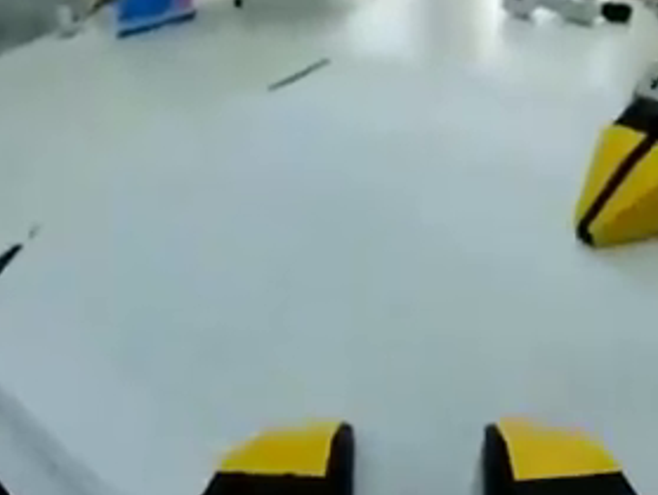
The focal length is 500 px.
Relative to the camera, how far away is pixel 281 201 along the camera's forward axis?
0.729ft

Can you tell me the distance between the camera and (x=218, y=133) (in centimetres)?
30.0

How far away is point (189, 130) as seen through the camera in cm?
31.1

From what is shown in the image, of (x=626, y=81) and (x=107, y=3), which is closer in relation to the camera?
(x=626, y=81)

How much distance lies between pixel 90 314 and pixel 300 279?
82 mm

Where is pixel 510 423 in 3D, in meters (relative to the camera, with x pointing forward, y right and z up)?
(0.112, 0.043, -0.044)

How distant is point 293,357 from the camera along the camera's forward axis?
0.490 feet

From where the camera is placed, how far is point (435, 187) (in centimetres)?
22.0

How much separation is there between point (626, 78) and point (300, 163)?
30.1 cm

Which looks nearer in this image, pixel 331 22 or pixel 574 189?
pixel 574 189

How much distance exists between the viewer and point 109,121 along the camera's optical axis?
0.35 meters

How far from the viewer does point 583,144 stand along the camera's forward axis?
0.25 m

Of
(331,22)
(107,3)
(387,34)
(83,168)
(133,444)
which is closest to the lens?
(133,444)

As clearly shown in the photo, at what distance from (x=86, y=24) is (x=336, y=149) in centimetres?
94.6

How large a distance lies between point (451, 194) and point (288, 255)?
0.08m

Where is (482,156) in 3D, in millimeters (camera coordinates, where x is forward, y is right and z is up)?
(240, 77, 46)

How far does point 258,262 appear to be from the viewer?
0.617 ft

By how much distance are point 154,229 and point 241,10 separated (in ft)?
2.13

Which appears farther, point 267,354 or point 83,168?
point 83,168

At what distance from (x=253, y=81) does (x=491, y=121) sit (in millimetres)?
204

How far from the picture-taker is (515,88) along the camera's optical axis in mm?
331

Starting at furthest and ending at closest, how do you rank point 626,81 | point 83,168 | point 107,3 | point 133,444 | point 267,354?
point 107,3, point 626,81, point 83,168, point 267,354, point 133,444

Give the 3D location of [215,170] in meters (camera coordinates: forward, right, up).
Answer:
(0.256, -0.060, 0.039)
